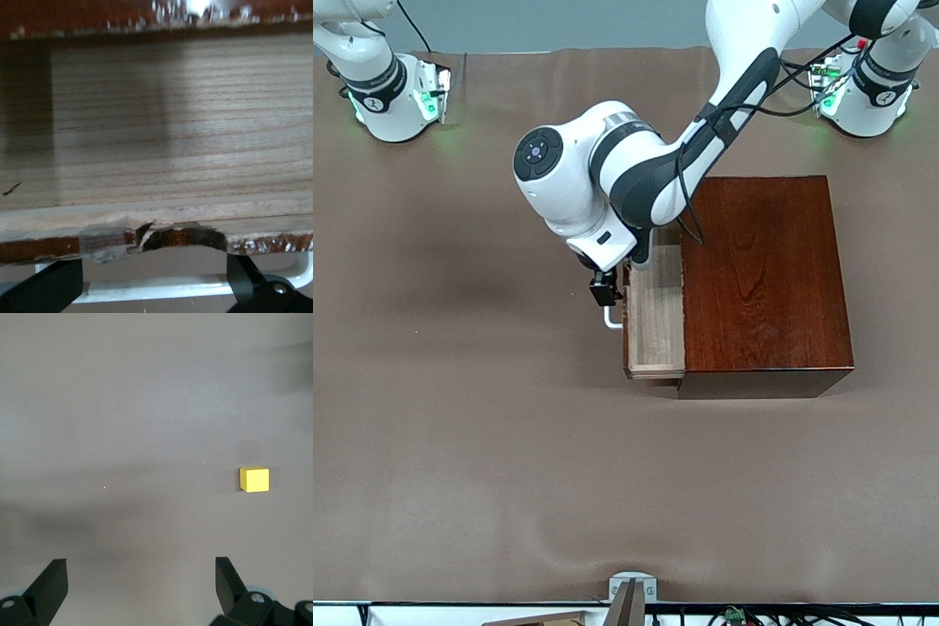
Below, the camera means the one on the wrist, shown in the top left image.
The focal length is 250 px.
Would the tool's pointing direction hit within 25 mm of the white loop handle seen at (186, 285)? Nope.
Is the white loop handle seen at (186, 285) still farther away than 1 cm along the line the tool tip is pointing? Yep.
